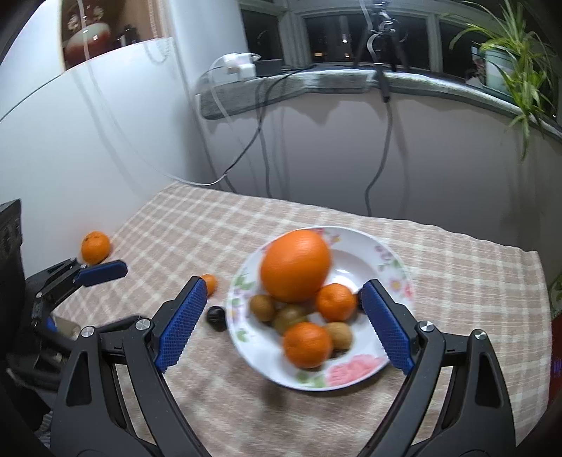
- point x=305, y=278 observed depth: 0.18 metres
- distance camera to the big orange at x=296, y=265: 0.18 metres
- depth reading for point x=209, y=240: 0.32 metres
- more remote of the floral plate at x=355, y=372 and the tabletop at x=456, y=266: the tabletop
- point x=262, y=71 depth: 0.40 metres
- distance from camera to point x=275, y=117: 0.43 metres
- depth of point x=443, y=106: 0.25 metres
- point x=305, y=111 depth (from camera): 0.40 metres
